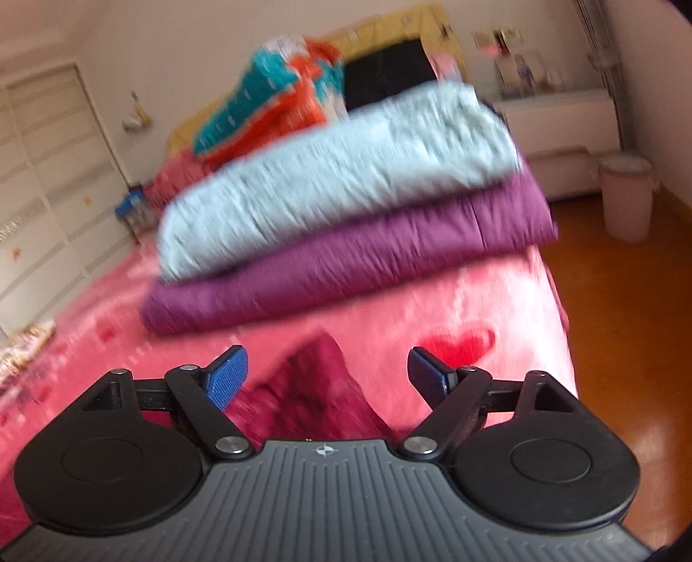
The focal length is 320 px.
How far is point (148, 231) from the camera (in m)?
2.154
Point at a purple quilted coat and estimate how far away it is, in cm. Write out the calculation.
Pixel: (378, 252)
Edges: (334, 228), (355, 295)
Span in pixels = sqrt((355 - 334)^2 + (295 - 228)^2) = 70 px
Physical span: about 6.7 cm
Distance = focal length * physical span / span in pixels = 320 * 6.7 / 70 = 30.6 cm
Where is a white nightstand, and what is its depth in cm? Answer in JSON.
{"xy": [558, 131], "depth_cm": 88.9}
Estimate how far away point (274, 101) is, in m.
0.985
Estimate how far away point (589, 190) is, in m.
0.965
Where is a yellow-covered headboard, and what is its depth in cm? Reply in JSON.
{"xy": [426, 22], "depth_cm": 106.4}
